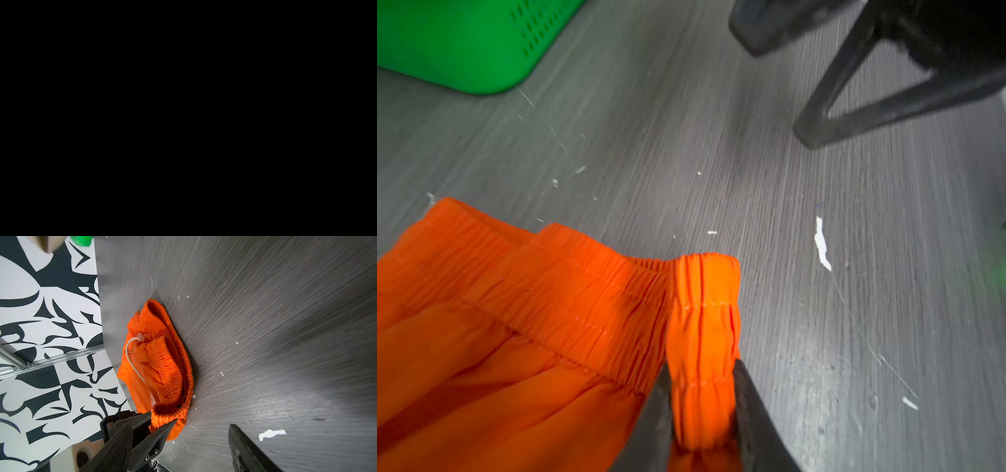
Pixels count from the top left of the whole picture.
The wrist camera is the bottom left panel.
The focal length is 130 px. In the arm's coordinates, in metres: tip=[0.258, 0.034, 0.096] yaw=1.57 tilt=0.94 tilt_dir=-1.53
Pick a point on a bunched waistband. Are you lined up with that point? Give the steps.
Bunched waistband: pixel (163, 358)
Going straight down, the gripper lands at: (243, 382)
Gap right in the image: about -0.102 m
Gap up in the image: about -0.008 m, ignoring height (the point only appears above the landing spot because of the viewpoint)
Image right, in the arm's axes = (cos(yaw), sin(yaw)) = (cos(1.57), sin(1.57)) = (0.001, 1.000)
Image up, in the arm's axes = (-sin(yaw), cos(yaw)) = (-1.000, 0.001)
Move = gap right * image right + gap up * image up = -0.102 * (0.001, 1.000) + (-0.008) * (-1.000, 0.001) = (0.008, -0.102) m
Goal = tip + move = (0.258, 0.034) + (0.008, -0.102) = (0.266, -0.068) m
Length of the move = sqrt(0.008^2 + (-0.102)^2) = 0.102 m
Lined up (within 0.02 m)? 0.102 >= 0.02, so no
